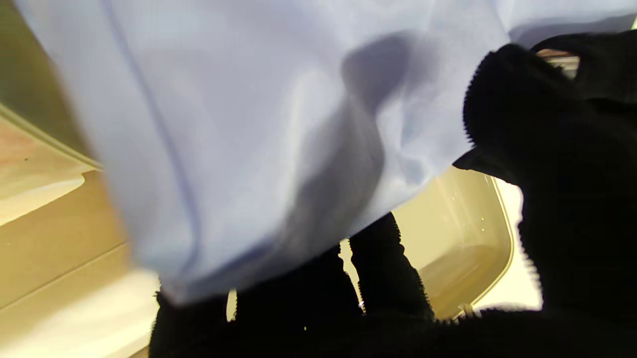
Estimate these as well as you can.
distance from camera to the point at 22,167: 19.6 centimeters
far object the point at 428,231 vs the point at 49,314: The point at 428,231
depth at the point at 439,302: 25.9 centimeters
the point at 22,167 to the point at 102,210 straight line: 5.9 centimeters
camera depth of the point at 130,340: 19.8 centimeters
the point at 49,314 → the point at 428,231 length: 32.7 centimeters
